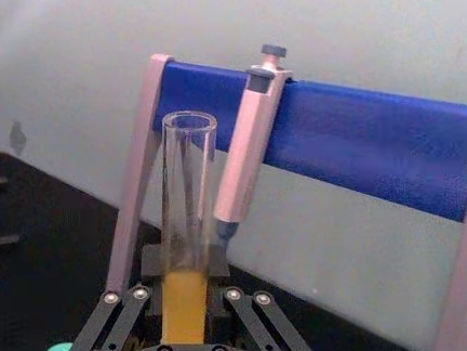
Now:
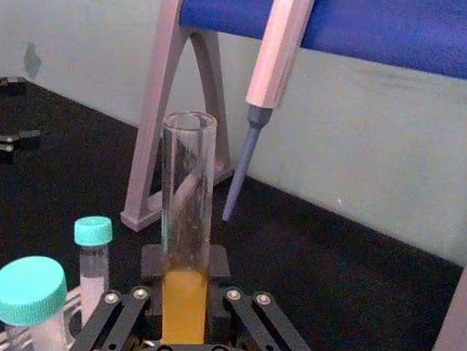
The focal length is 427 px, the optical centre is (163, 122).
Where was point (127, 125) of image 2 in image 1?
[108, 206]
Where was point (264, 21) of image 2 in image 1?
[229, 138]
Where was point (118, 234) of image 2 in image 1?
hidden
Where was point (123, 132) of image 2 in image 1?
[105, 214]
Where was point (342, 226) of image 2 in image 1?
[317, 320]
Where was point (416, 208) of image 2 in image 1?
[387, 303]
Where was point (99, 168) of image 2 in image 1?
[80, 257]
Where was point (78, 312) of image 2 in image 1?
out of view
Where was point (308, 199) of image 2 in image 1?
[285, 289]
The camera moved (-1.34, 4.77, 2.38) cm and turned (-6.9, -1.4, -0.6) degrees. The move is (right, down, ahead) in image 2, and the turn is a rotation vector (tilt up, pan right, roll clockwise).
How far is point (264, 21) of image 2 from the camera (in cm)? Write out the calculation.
Same point in image 1: (229, 138)
Lens distortion: small
Corrected for the turn = (229, 138) rotated by (6.9, 1.4, 0.6) degrees = (240, 87)
Parallax in y = 87 − 21 = 66 px
Pixels from centre = 87 − 122 = -35 px
Depth = (focal length × move down − pixels from centre × move ahead) ÷ parallax = (427 × 4.77 − (-35) × 2.38) ÷ 66 = (2036.79 − (-83.3)) ÷ 66 = 2120.09 ÷ 66 = 32.1 cm
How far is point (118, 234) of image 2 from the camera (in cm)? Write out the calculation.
Same point in image 1: hidden, so can't triangulate
Depth by eye ≈ 42.8 cm
